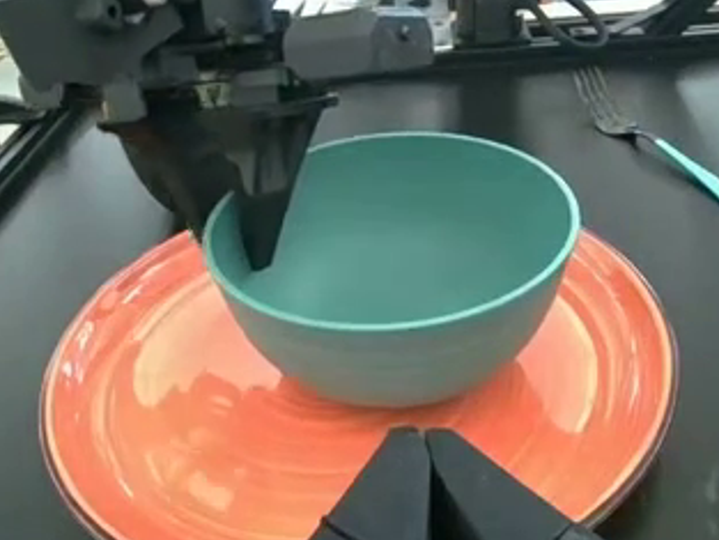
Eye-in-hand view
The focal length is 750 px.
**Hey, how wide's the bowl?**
It measures about 13.8 cm.

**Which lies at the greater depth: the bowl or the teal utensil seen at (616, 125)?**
The teal utensil is further.

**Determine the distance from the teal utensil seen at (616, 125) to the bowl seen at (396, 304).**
It's about 26.3 cm.

